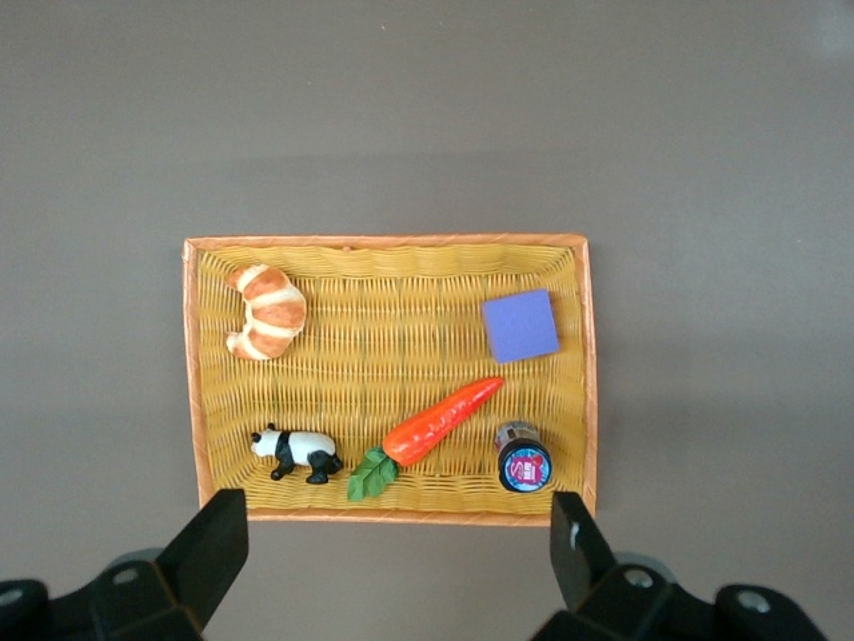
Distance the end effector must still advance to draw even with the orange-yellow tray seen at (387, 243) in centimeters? 34.3 cm
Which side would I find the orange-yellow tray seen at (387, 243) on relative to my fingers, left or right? Left
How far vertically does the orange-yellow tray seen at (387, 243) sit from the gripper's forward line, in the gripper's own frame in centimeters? 11.2 cm up
